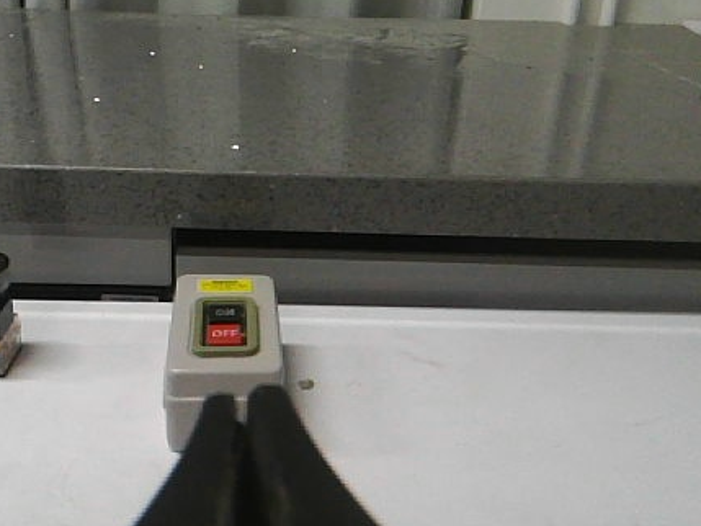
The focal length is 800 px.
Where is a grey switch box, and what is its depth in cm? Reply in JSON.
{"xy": [223, 371], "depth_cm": 38.0}
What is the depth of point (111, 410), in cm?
42.9
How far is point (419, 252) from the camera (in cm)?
53.2
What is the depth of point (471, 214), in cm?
50.1
